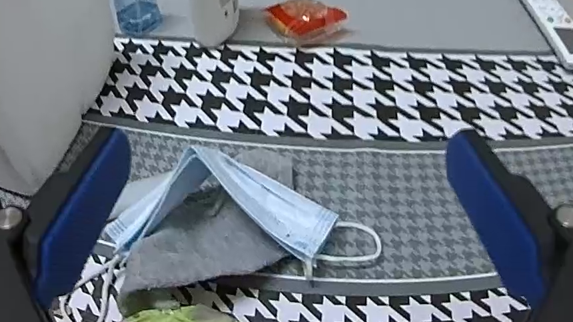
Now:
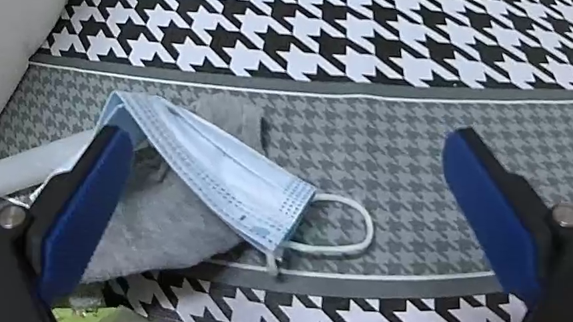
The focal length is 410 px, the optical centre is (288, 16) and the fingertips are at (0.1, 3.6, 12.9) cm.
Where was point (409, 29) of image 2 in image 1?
[403, 96]
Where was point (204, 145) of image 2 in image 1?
[253, 185]
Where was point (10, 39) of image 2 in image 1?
[69, 99]
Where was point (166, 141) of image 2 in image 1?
[229, 183]
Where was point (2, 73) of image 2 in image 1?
[63, 128]
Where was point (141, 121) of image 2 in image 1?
[211, 168]
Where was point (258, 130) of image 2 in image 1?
[290, 175]
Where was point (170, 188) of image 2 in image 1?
[223, 220]
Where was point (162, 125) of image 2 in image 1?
[223, 171]
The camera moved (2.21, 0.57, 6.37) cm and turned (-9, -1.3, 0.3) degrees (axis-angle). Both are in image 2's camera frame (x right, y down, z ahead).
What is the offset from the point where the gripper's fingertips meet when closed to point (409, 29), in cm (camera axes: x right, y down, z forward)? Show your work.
In image 1: (403, 96)
Lens distortion: small
Corrected for the turn = (403, 96) rotated by (9, 1.3, -0.3) degrees = (411, 30)
Shift in x = 411 - 409 = 2 px, too small to triangulate
Estimated depth ~ 26.1 cm
Right of the camera ~ 8.0 cm
Down from the camera ~ 0.8 cm
Offset = (right, down, depth) - fingertips = (8.0, 0.8, 26.1) - (0.1, 3.6, 12.9) = (7.9, -2.8, 13.2) cm
Between the fingers? no
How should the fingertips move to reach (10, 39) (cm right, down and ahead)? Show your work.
In image 1: (69, 99)
Lens distortion: too large to triangulate
Estimated depth ~ 22.4 cm
Right of the camera ~ -18.3 cm
Down from the camera ~ 1.5 cm
Offset = (right, down, depth) - fingertips = (-18.3, 1.5, 22.4) - (0.1, 3.6, 12.9) = (-18.4, -2.1, 9.5) cm
Between the fingers? no
